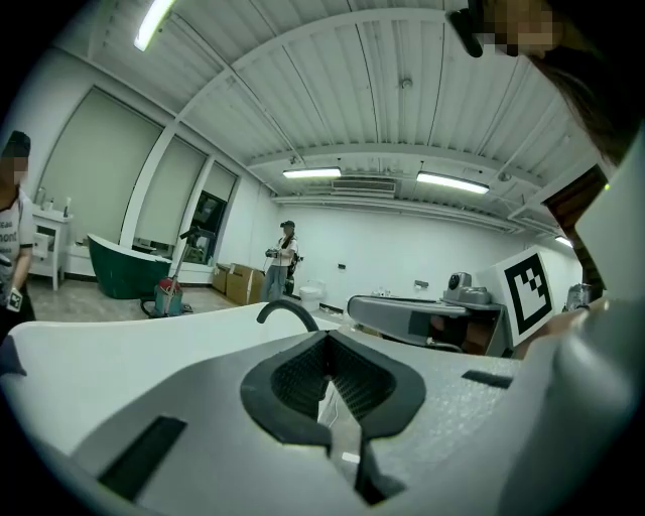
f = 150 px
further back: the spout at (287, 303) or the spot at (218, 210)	spot at (218, 210)
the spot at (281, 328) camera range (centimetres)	109
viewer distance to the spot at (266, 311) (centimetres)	36
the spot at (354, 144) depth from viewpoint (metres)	2.07
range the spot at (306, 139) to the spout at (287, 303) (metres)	2.82
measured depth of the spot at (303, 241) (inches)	158
